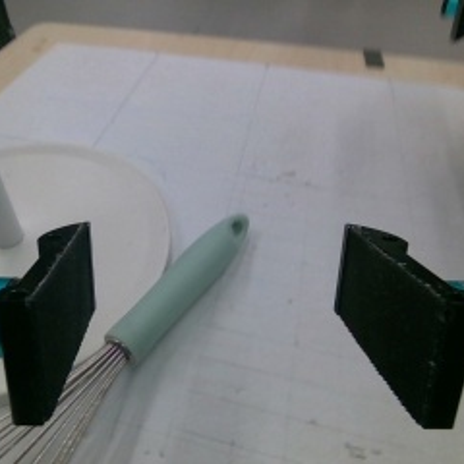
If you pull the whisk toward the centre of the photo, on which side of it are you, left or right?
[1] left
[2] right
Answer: 2
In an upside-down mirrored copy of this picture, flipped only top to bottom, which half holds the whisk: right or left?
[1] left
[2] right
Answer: 1
